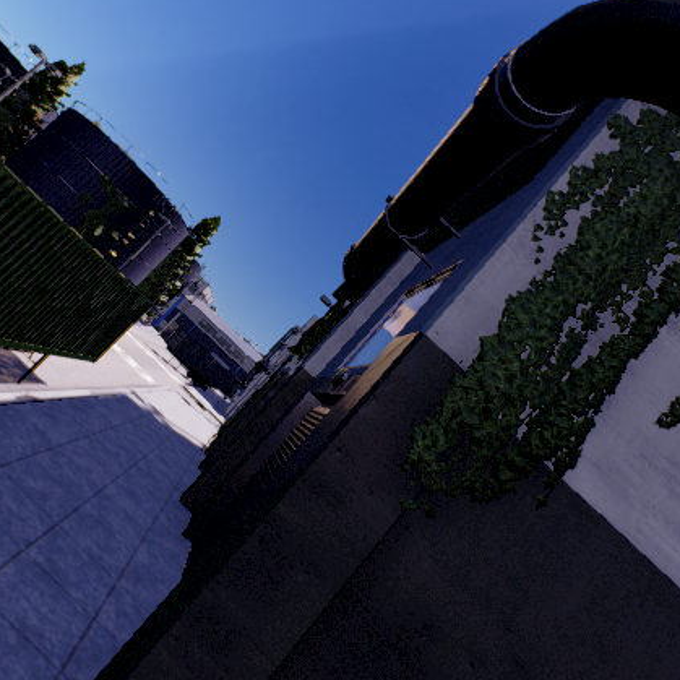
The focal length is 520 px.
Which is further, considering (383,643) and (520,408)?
(383,643)

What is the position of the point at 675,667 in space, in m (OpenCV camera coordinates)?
(3.37, 3.29, 5.87)

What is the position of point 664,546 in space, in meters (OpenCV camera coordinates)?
(3.37, 2.13, 5.97)

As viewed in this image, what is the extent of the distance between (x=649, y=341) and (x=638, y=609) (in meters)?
2.78

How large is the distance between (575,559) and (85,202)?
173 feet

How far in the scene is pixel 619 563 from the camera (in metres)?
5.85

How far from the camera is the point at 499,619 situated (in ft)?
18.2

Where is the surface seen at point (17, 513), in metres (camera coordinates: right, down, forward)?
(-4.52, 2.39, 7.04)

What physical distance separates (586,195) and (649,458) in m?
2.91

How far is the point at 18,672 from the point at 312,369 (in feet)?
34.6

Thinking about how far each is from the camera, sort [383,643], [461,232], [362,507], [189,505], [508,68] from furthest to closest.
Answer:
1. [189,505]
2. [461,232]
3. [508,68]
4. [383,643]
5. [362,507]

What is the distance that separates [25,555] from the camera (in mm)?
6441

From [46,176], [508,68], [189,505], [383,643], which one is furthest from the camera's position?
[46,176]

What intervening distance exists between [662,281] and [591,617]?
365 cm

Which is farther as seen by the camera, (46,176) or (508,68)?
(46,176)

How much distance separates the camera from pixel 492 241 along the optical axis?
565 cm

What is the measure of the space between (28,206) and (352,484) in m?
5.49

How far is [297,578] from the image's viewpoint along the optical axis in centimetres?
472

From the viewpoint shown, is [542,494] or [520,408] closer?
[520,408]

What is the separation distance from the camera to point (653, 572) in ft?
19.4

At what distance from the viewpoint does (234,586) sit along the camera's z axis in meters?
4.62

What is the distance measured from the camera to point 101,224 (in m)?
48.5

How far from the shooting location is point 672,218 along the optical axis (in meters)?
5.69
